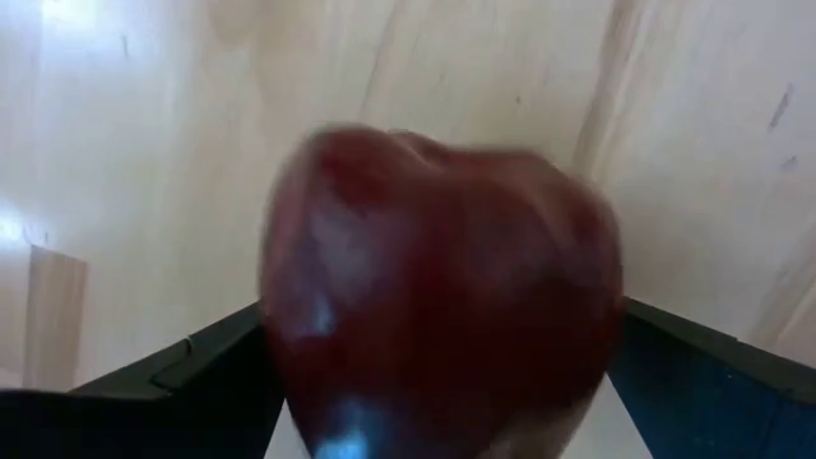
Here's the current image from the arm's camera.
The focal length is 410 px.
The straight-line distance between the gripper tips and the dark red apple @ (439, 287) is 46mm.
